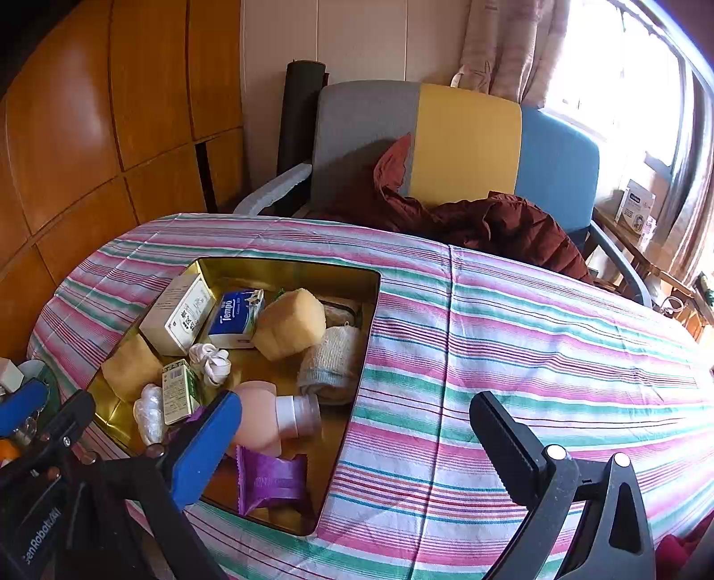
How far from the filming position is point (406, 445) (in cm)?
21.6

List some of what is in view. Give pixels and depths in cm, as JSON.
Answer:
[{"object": "dark red jacket", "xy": [504, 223], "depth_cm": 56.3}, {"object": "striped cloth", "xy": [535, 339], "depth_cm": 31.1}]

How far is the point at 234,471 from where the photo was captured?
193 mm

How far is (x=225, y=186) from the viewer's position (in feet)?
3.62

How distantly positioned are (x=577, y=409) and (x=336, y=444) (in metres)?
0.28

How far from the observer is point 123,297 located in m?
0.36

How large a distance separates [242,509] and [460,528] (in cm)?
16.6

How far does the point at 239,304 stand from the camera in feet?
0.98

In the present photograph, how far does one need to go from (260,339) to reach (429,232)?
565 mm

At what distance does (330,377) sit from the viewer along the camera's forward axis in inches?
8.67

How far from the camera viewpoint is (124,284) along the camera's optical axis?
1.295ft

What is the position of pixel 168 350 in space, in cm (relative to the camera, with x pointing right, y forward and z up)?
(-22.2, 26.9, -4.7)

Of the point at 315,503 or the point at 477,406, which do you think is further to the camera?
the point at 315,503

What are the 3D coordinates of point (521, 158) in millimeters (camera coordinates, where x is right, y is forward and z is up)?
(585, 722, 538)

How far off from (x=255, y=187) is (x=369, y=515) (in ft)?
5.08

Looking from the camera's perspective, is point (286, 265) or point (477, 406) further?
point (286, 265)

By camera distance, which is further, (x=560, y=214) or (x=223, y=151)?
(x=223, y=151)

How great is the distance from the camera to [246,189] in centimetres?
129.8
